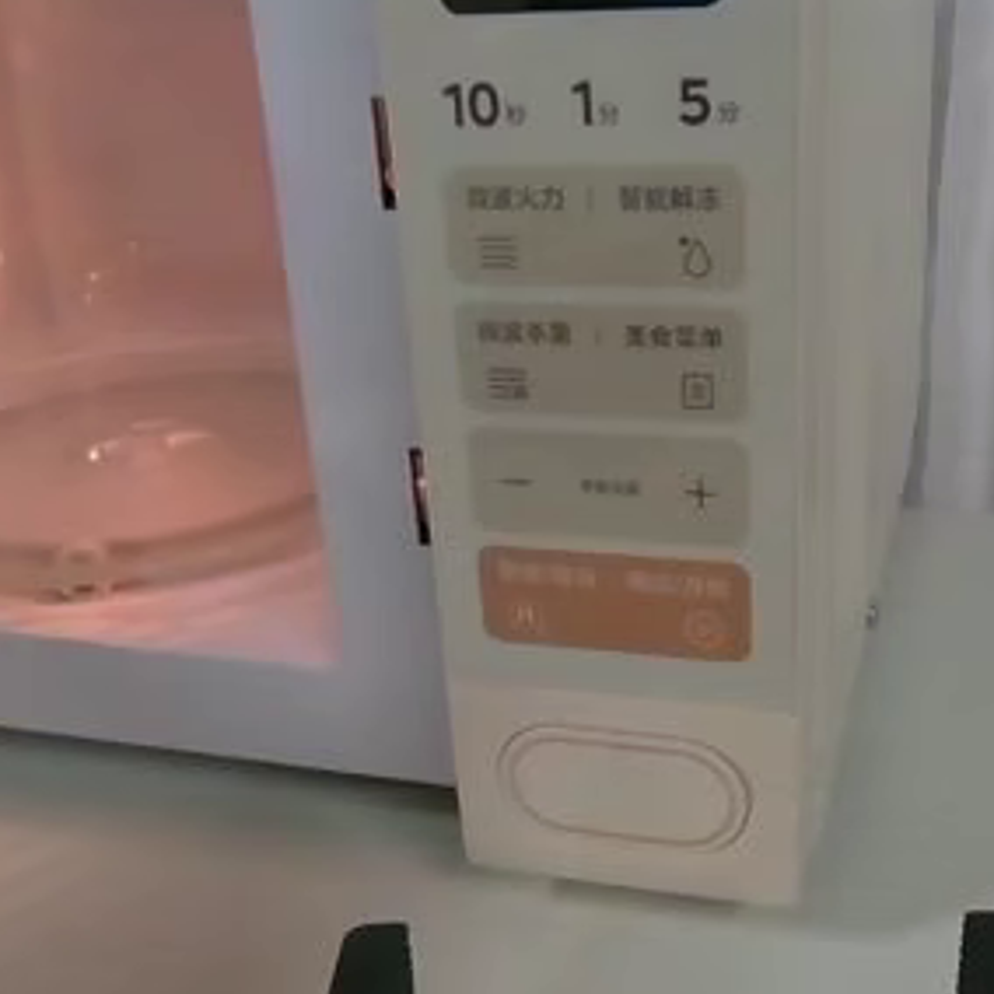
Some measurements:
Longest visible extent of the button near <596, 782> in millimetres? Tell me briefly.
Around 58 millimetres, longest side.

